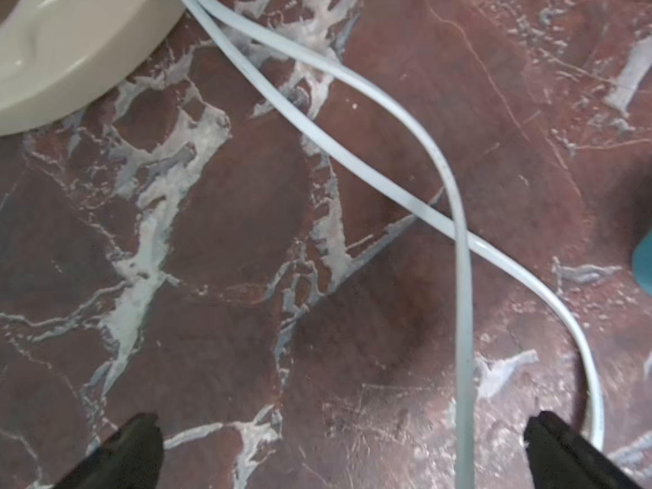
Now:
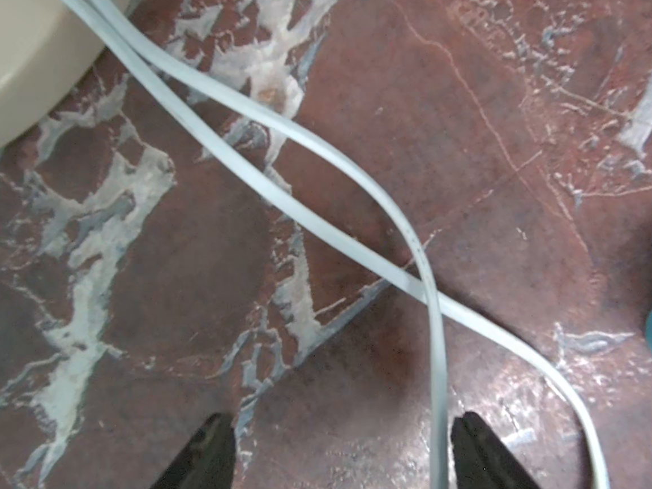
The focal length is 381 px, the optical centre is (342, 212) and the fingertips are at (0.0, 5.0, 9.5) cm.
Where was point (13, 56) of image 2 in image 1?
[110, 24]
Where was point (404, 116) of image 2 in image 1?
[425, 81]
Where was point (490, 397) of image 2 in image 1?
[498, 322]
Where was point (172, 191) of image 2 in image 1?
[228, 143]
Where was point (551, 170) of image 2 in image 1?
[548, 126]
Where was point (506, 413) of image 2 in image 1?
[512, 336]
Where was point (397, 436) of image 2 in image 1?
[417, 355]
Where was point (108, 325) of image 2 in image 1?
[168, 257]
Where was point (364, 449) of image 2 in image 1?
[387, 367]
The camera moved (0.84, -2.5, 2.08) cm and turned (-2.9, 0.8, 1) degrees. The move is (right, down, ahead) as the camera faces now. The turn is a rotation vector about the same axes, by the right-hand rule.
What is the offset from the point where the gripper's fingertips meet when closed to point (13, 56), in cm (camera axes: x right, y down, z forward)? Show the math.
In image 1: (110, 24)
Lens distortion: small
Without the rotation = (110, 24) rotated by (2.9, -0.8, -1) degrees = (93, 2)
Shift in x = 93 - 13 = 80 px
Pixels from centre = 93 - 342 = -249 px
Depth = (focal length × move right - pixels from centre × move ahead) / shift = (381 × 0.84 - (-249) × 2.08) / 80 = (320.04 - (-517.92)) / 80 = 837.96 / 80 = 10.5 cm
Right of the camera ≈ -9.1 cm
Down from the camera ≈ -4.0 cm
Offset = (right, down, depth) - fingertips = (-9.1, -4.0, 10.5) - (0.0, 5.0, 9.5) = (-9.1, -9.0, 1.0) cm
Is that point where the fingertips would close? no
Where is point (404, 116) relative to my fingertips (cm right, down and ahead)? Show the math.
In image 1: (425, 81)
Lens distortion: small
Without the rotation = (425, 81) rotated by (2.9, -0.8, -1) degrees = (418, 58)
Shift in y = 58 - 116 = -58 px
Pixels from centre = 58 - 212 = -154 px
Depth = (focal length × move down - pixels from centre × move ahead) / shift = (381 × (-2.5) - (-154) × 2.08) / (-58) = (-952.5 - (-320.32)) / (-58) = -632.18 / (-58) = 10.9 cm
Right of the camera = (x - centre x) × depth / focal length = (404 - 342) × 10.9 / 381 = 1.8 cm
Down from the camera = (y - centre y) × depth / focal length = (116 - 212) × 10.9 / 381 = -2.7 cm
Offset = (right, down, depth) - fingertips = (1.8, -2.7, 10.9) - (0.0, 5.0, 9.5) = (1.8, -7.7, 1.4) cm
Is that point where the fingertips would close? no
